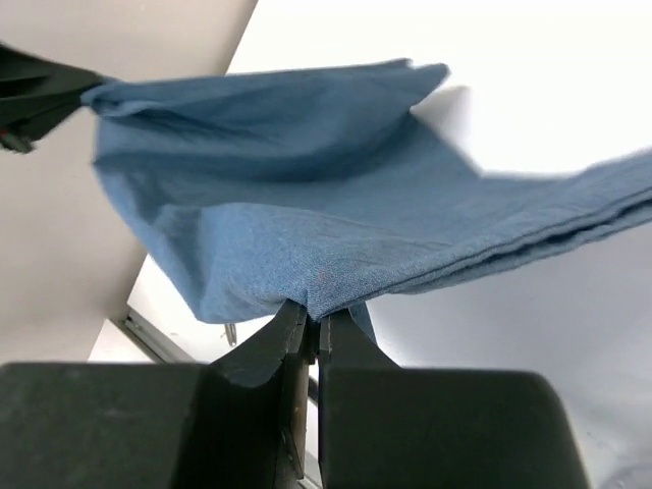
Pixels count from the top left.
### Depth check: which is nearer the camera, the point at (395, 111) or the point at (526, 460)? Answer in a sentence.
The nearer one is the point at (526, 460).

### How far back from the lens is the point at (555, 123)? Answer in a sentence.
It's roughly 418 millimeters from the lens.

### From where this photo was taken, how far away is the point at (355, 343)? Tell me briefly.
About 89 millimeters from the camera.

